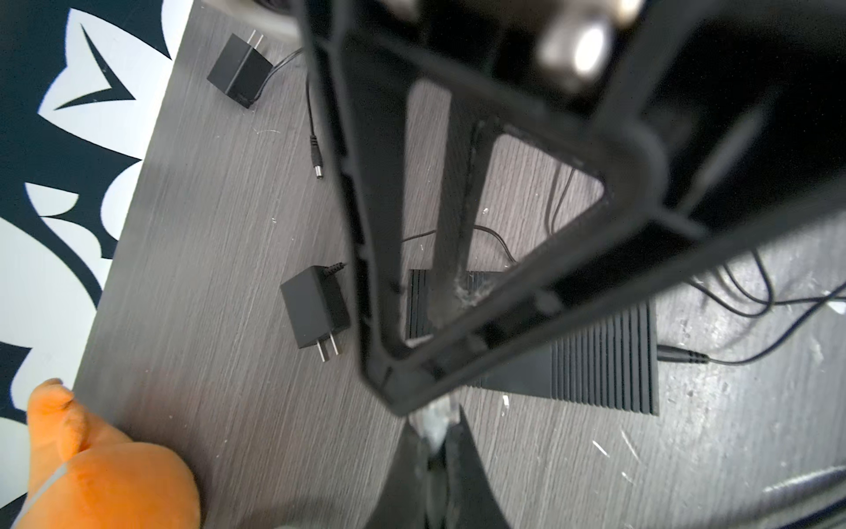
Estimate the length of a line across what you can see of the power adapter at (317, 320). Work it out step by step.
Physical span ≈ 6.9 cm
Edge pixels: (311, 266), (321, 353)
Span in the image = √((321 - 311)² + (353 - 266)²) = 88 px
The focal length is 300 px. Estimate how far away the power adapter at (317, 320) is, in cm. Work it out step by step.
Depth = focal length · physical span / span in the image = 300 · 6.9 / 88 = 23.5 cm
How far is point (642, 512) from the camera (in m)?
0.17
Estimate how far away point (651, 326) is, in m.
0.15
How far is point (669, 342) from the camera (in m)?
0.17
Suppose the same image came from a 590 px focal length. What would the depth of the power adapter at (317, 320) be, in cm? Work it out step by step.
Depth = focal length · physical span / span in the image = 590 · 6.9 / 88 = 46.3 cm
